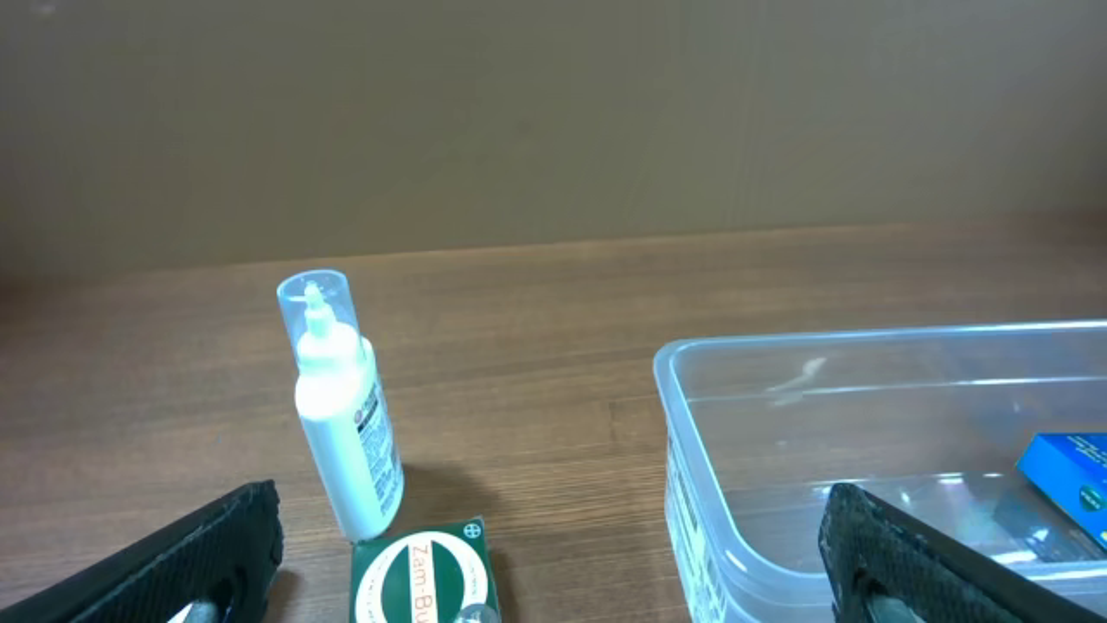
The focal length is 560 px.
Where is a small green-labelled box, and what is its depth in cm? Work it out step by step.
Location: (421, 580)
Edge pixels: (353, 570), (490, 570)
Span in pixels = 490 - 353 = 137 px
Physical span ≈ 6.1 cm
Depth = focal length * physical span / span in pixels = 560 * 6.1 / 137 = 24.9 cm
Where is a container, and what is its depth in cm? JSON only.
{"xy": [902, 412], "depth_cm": 30.2}
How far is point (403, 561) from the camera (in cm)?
24.9
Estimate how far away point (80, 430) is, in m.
0.376
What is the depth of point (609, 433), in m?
0.360
